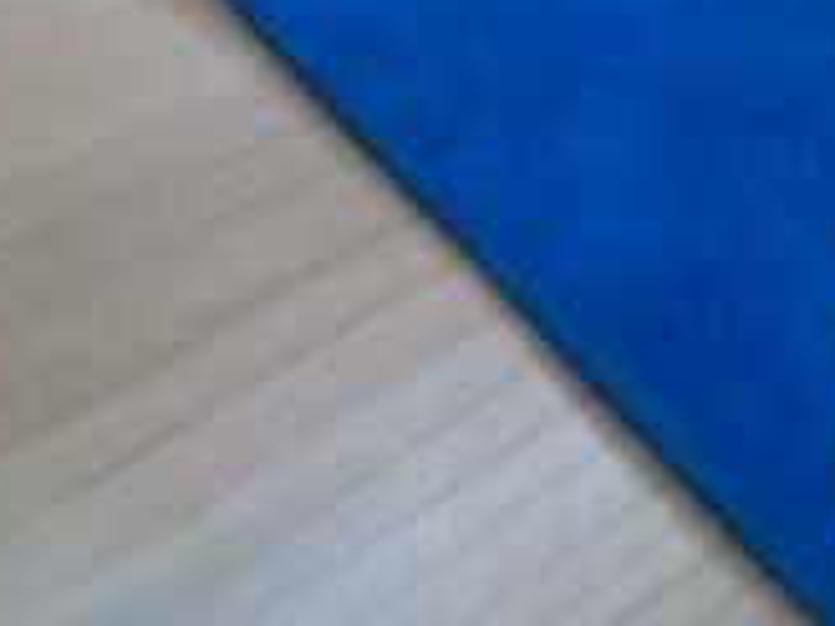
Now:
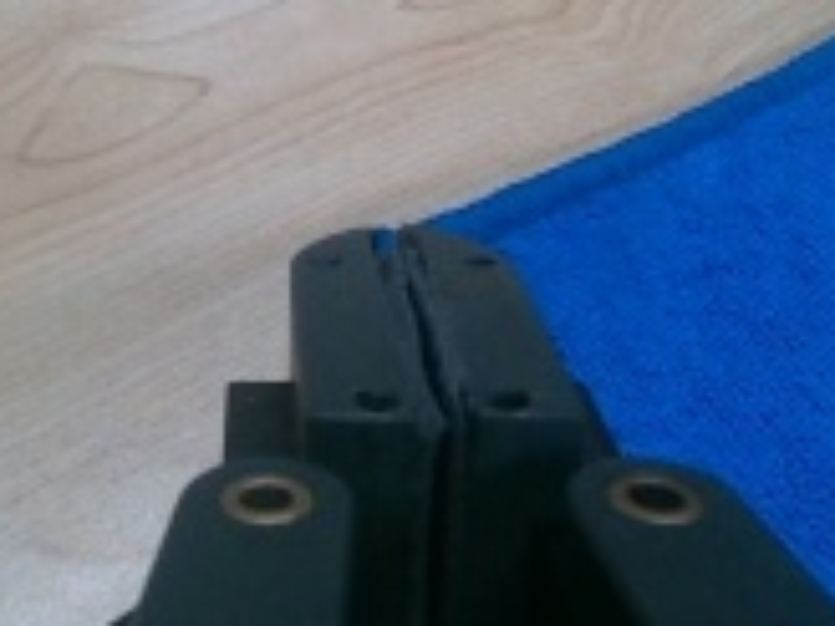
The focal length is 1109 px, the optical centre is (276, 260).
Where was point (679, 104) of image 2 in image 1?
out of view
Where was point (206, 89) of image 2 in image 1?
out of view
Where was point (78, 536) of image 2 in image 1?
out of view
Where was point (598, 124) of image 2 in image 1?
out of view
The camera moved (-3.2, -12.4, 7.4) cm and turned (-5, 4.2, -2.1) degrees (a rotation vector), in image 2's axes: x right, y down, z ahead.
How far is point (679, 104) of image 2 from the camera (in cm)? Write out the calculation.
Same point in image 1: out of view, so can't triangulate
Depth by eye ≈ 18.2 cm
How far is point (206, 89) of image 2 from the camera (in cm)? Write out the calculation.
Same point in image 1: out of view, so can't triangulate
Depth by eye ≈ 17.0 cm
